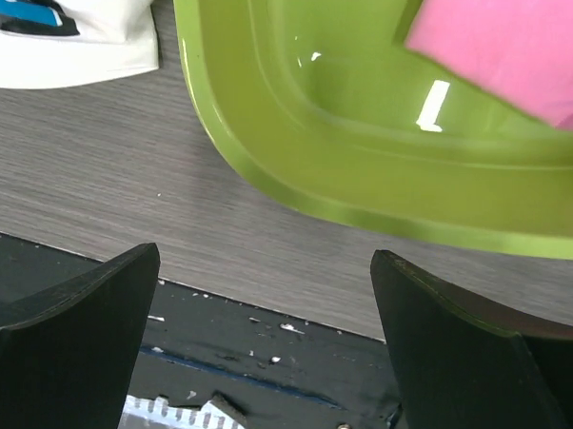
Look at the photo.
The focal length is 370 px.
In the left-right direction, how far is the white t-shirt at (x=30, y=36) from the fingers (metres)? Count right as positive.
-0.109
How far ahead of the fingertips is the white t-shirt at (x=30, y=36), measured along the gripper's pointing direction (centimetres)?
9.1
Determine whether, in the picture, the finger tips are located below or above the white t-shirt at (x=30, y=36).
below
